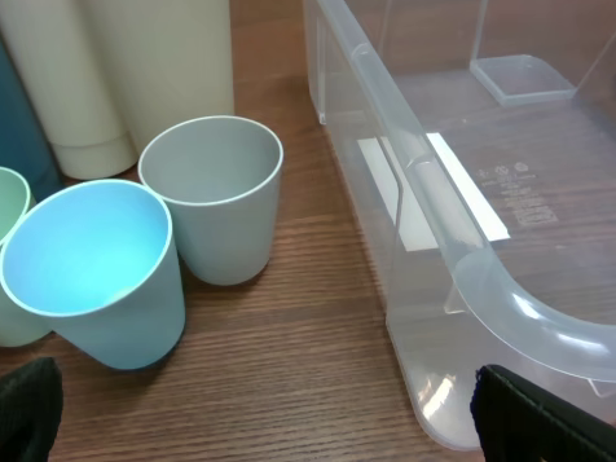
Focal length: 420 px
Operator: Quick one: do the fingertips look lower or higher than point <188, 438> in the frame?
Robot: The fingertips are higher in the frame.
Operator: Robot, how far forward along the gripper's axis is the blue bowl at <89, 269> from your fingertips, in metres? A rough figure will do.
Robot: Still 0.13 m.
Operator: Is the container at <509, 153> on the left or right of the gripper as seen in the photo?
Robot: From what I can see, right.
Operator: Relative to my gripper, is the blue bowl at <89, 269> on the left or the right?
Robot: I'd say left.
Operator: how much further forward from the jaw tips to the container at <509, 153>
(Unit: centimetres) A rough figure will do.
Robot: That'd be 26 cm.
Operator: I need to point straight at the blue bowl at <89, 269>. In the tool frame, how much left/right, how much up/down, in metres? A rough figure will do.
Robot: It's 0.10 m to the left and 0.05 m down in the gripper's frame.
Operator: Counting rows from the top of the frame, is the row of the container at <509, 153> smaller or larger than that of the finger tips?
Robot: The row number is smaller for the container at <509, 153>.
